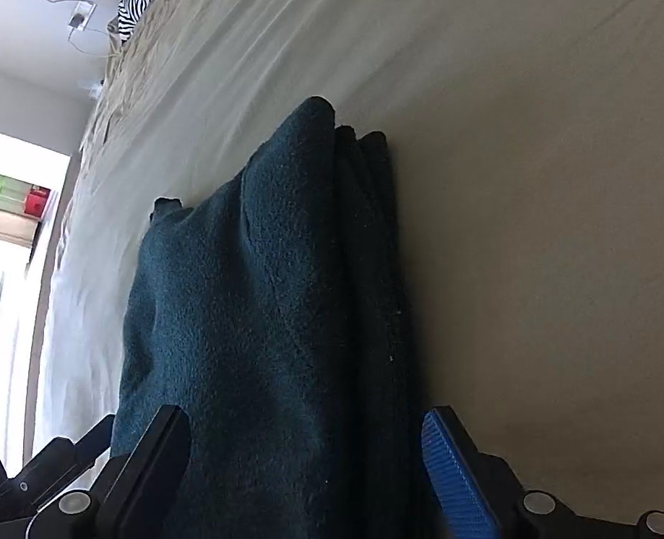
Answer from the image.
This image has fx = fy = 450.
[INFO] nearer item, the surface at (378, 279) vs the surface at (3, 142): the surface at (378, 279)
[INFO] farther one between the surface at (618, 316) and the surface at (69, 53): the surface at (69, 53)
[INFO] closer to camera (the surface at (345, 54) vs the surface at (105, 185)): the surface at (345, 54)
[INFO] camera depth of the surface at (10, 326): 2.146m
